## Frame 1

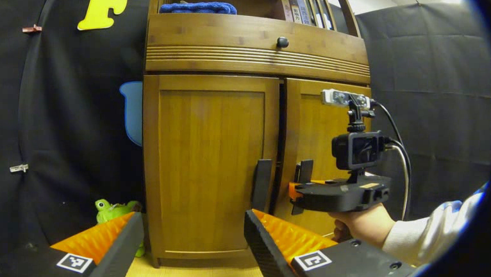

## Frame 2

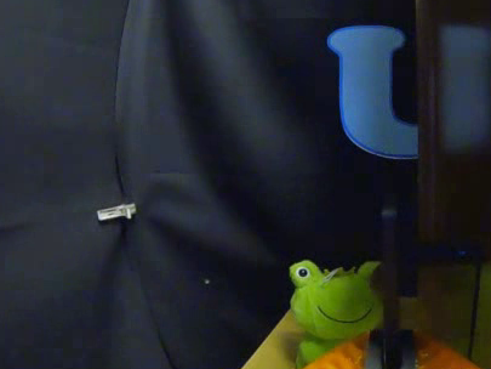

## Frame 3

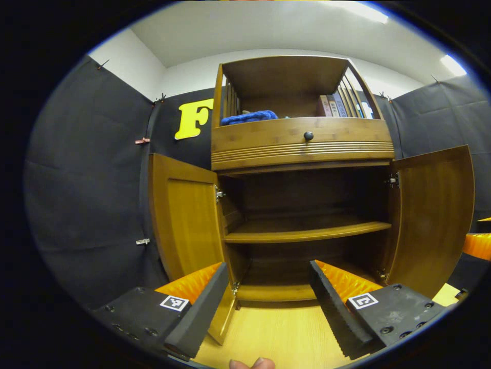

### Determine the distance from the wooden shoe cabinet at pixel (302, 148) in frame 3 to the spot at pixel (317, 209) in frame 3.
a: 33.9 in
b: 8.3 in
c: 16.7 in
c

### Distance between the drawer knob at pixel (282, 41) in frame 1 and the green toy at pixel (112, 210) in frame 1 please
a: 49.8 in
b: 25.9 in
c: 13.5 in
b

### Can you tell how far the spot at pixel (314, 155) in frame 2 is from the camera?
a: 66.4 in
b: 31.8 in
b

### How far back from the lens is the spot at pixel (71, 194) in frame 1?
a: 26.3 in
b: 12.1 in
a

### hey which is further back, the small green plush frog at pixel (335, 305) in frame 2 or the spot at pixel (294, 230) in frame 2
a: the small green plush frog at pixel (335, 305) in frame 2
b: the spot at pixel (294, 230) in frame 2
b

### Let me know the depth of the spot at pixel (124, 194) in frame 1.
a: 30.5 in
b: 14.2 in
a

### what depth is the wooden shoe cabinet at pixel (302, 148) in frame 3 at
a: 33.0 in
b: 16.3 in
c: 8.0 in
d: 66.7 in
b

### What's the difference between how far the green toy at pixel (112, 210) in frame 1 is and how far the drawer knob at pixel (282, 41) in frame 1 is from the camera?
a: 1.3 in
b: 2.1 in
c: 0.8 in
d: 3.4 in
d

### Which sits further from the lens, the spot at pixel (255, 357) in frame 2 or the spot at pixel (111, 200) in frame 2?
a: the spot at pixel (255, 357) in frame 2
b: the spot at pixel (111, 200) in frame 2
b

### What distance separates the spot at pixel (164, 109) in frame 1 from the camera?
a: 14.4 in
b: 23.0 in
a

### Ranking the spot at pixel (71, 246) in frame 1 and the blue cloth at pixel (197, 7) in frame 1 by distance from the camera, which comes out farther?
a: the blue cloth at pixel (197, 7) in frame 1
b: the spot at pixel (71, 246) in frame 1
a

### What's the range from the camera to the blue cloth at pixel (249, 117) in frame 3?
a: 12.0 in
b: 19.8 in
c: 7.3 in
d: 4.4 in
b

